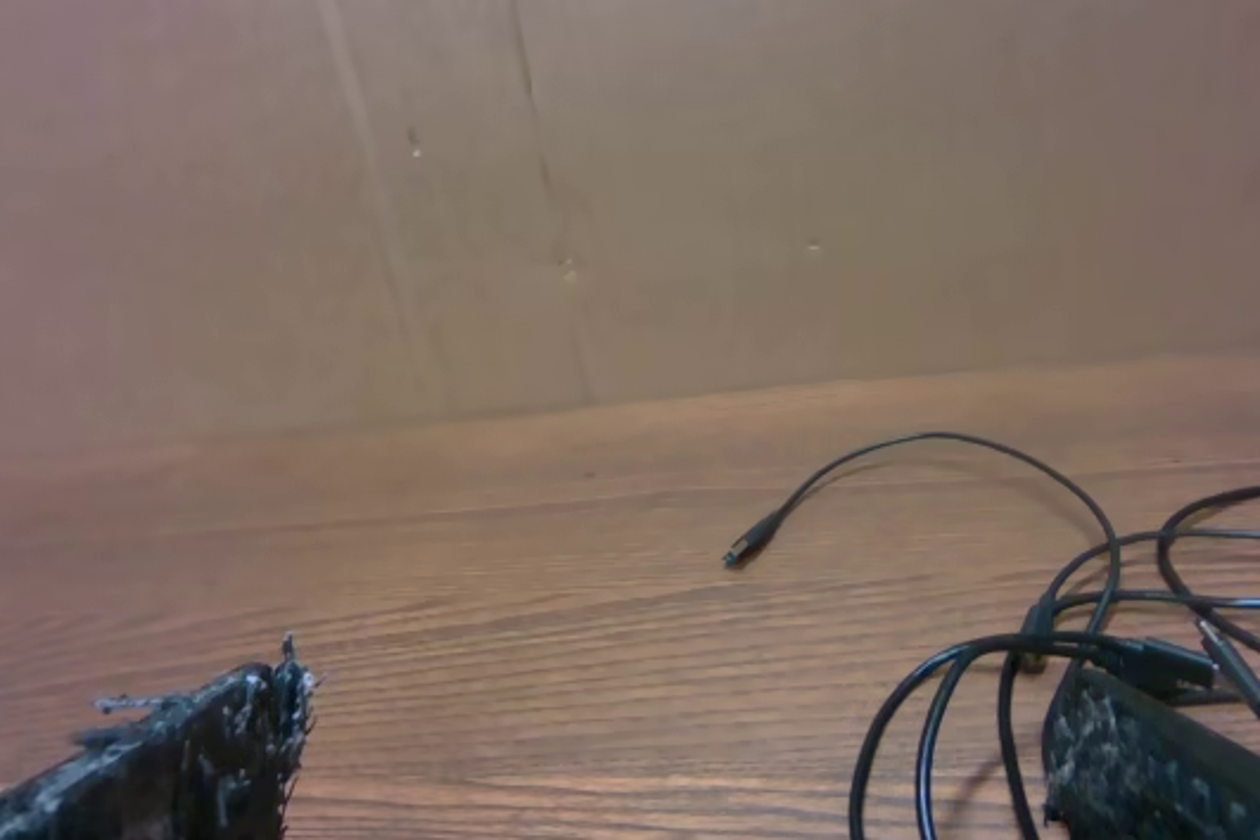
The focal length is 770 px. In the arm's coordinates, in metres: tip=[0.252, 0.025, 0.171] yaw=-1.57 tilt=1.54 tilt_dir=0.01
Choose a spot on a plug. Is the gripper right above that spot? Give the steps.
Plug: at (743, 551)
Where the gripper would land: below the image
Error right in the image ≈ 0.004 m
Error up in the image ≈ 0.281 m
Image right, in the arm's axes = (cos(yaw), sin(yaw)) = (cos(-1.57), sin(-1.57)) = (0.001, -1.000)
Image up, in the arm's axes = (-sin(yaw), cos(yaw)) = (1.000, 0.001)
Move = error right * image right + error up * image up = 0.004 * (0.001, -1.000) + 0.281 * (1.000, 0.001) = (0.281, -0.004) m
Target = tip + move = (0.252, 0.025) + (0.281, -0.004) = (0.533, 0.021) m
Length of the move = sqrt(0.281^2 + (-0.004)^2) = 0.281 m
Lined up (within 0.02 m)? 0.281 >= 0.02, so no
